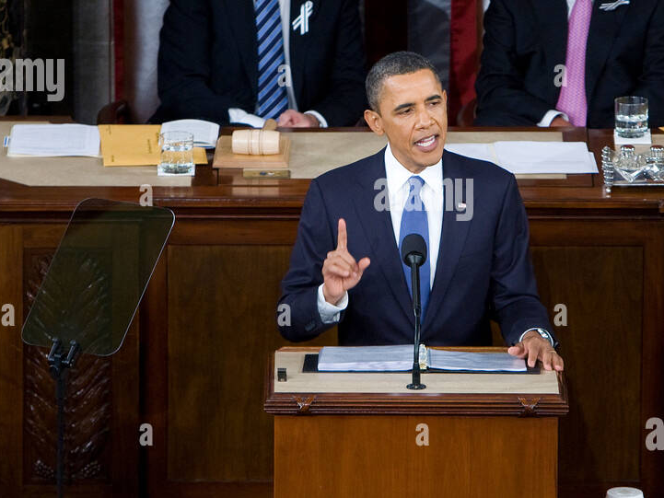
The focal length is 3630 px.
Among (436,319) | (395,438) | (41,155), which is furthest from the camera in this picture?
(41,155)

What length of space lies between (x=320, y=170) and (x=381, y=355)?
308 centimetres

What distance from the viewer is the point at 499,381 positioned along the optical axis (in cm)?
631

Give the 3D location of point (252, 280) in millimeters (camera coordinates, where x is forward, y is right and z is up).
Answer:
(9243, -201, -80)

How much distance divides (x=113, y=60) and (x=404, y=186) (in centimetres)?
595

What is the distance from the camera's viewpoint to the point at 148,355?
30.2ft

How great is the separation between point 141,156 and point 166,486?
1058mm

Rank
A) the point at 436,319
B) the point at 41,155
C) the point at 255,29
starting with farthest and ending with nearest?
1. the point at 255,29
2. the point at 41,155
3. the point at 436,319

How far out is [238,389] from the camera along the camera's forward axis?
9.25 metres

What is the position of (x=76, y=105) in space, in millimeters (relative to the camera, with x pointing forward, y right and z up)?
(14153, -992, 559)

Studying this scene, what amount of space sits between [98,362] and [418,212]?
140 cm

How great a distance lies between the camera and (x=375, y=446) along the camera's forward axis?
19.9 feet

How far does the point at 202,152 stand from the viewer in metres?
10.0

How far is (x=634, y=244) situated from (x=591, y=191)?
182 millimetres

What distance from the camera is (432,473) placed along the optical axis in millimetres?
6108

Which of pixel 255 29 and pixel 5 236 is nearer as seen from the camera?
pixel 5 236

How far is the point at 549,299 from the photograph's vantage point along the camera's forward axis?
922 cm

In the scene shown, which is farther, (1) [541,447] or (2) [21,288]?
(2) [21,288]

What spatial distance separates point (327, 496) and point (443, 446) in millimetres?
214

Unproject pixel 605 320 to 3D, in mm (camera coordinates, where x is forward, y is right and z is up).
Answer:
(9228, 696, -183)

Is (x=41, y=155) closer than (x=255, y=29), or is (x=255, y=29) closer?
(x=41, y=155)

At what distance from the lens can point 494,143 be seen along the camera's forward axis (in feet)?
33.3

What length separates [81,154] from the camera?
9965 mm
